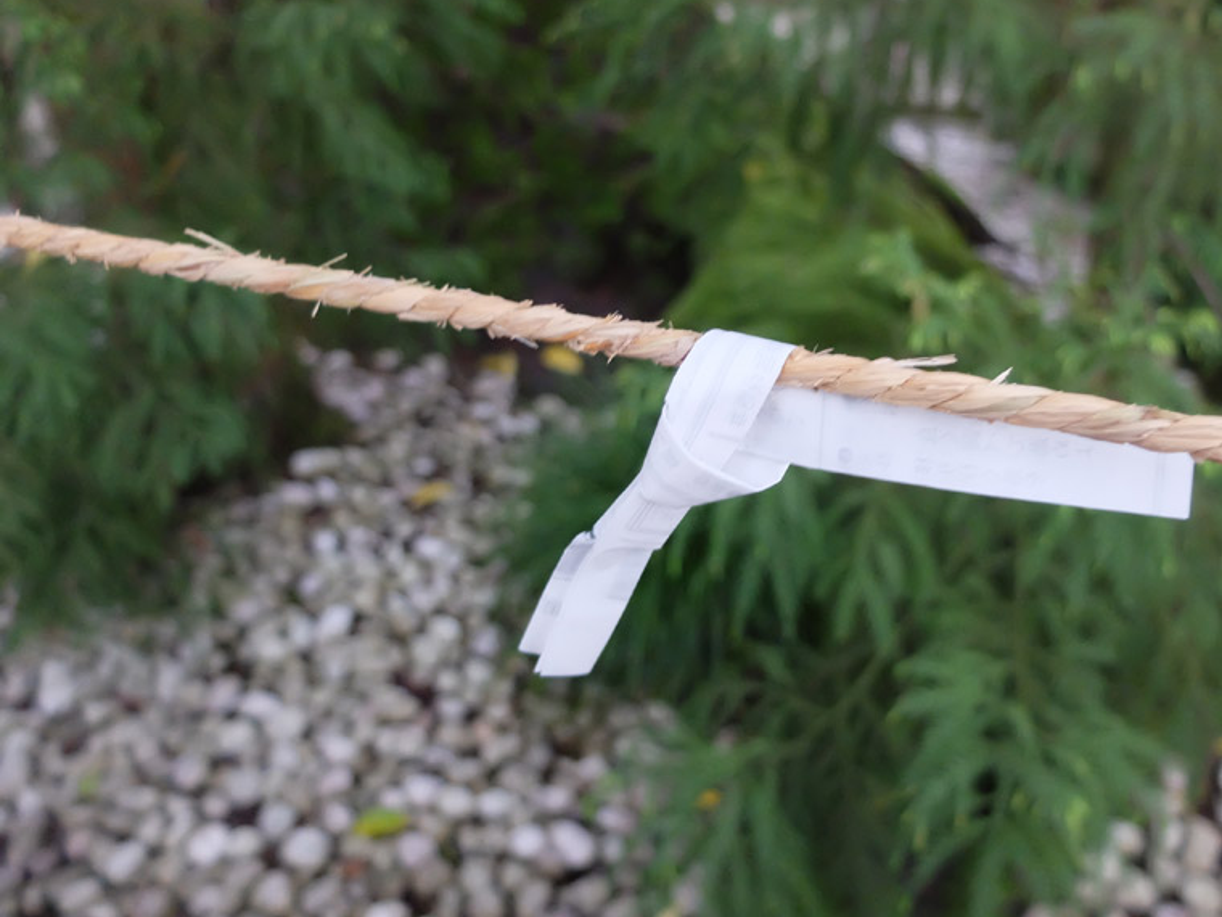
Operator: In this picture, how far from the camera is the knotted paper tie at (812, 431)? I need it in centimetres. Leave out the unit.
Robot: 22.5
